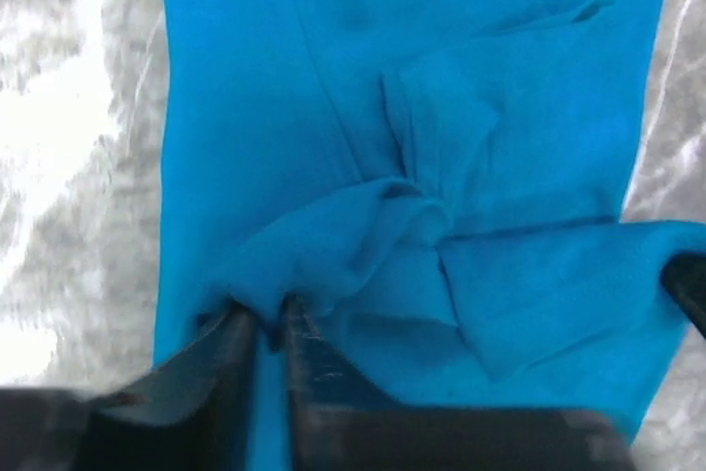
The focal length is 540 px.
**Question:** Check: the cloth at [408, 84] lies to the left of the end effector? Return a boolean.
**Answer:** False

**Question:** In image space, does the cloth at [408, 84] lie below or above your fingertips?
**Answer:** Above

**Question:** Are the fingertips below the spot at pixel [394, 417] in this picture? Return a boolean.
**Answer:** False

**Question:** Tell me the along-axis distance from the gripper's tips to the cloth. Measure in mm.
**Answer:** 85 millimetres

